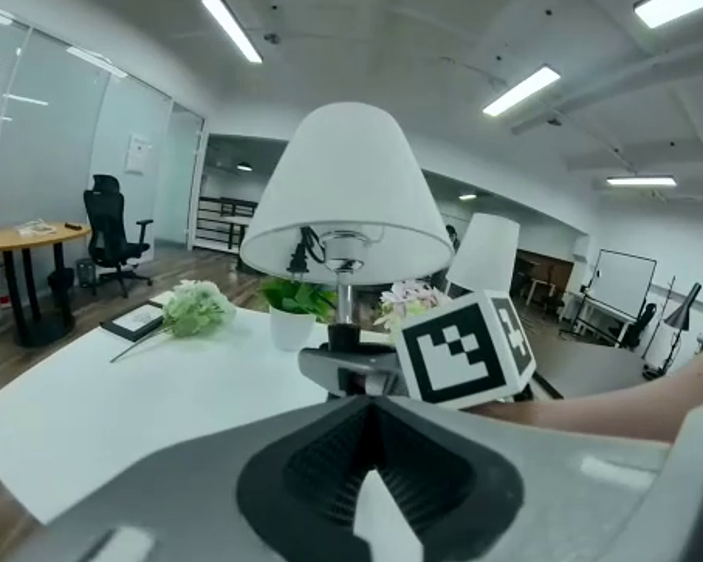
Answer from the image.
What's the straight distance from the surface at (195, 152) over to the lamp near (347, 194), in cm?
466.9 cm
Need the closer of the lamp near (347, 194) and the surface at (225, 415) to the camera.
the lamp near (347, 194)
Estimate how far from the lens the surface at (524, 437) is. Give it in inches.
2.2 in
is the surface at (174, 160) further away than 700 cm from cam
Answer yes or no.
no
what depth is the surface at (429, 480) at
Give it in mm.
63 mm
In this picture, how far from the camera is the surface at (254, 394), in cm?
34.4 cm
